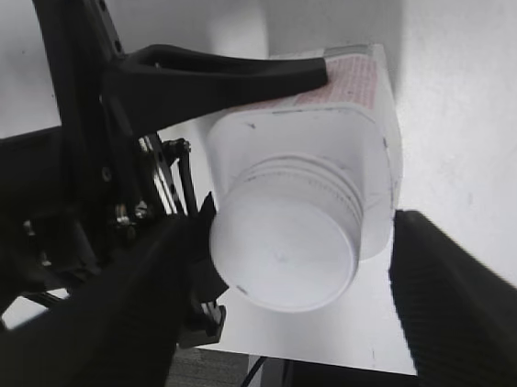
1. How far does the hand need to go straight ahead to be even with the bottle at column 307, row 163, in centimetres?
About 1.7 cm.
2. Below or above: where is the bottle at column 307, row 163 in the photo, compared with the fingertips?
Above.
